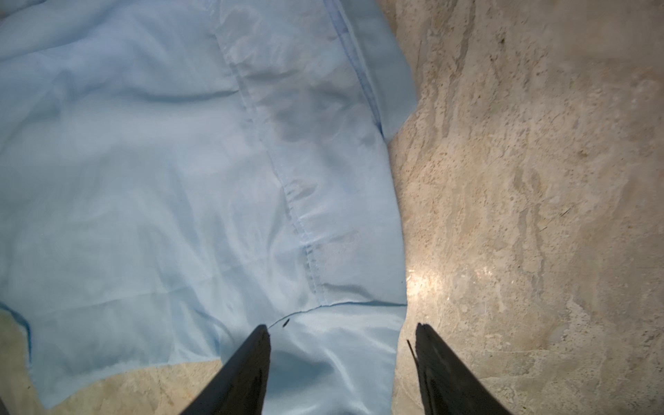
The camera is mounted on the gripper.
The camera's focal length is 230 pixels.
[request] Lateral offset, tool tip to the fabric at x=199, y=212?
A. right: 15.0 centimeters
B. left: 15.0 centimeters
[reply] B
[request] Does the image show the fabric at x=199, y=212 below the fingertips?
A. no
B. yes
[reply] A
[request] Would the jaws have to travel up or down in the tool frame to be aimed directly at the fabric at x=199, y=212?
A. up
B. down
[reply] B
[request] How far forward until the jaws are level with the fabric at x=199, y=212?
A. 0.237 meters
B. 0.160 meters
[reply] B
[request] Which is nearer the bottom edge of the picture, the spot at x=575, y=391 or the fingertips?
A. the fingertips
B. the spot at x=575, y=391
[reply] B
